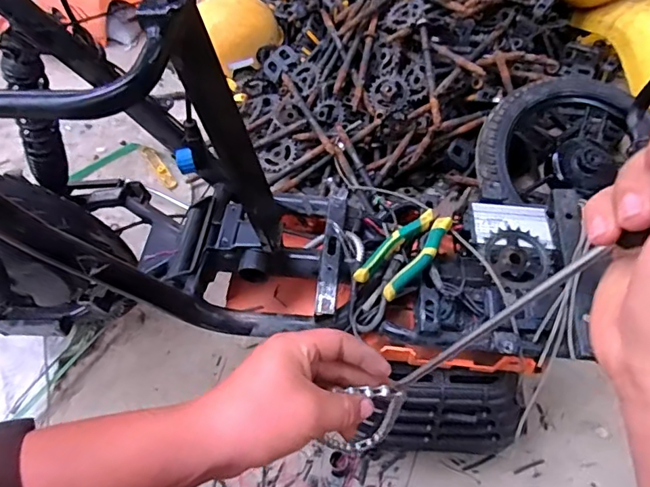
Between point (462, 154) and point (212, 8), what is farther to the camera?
point (212, 8)

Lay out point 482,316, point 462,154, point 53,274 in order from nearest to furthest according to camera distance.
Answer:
point 482,316 < point 53,274 < point 462,154

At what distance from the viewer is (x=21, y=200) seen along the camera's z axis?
59.0 centimetres

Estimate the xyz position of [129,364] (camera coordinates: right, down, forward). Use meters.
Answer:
(-0.348, 0.216, 0.882)

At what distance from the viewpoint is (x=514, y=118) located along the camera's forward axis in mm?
949

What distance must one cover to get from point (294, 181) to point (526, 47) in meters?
0.631

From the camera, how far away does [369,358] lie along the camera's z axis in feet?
1.192

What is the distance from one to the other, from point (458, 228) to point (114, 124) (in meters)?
0.952

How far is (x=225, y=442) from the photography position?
0.296 metres

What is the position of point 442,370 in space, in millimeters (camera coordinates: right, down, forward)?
(148, 160, 621)

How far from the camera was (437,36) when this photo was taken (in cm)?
106.5

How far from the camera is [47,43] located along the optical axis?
514mm

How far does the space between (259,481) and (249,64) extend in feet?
3.250

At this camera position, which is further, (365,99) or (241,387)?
(365,99)

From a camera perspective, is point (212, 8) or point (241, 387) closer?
point (241, 387)

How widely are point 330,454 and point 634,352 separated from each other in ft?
2.153

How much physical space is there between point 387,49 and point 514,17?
0.290 m

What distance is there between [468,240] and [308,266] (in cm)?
20.7

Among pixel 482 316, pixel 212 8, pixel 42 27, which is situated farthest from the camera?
pixel 212 8

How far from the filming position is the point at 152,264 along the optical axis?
0.652 m

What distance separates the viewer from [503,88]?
40.51 inches

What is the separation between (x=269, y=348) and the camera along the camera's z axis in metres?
0.338

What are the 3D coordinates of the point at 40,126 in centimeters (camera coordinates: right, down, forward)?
(-36.2, -14.9, 62.8)
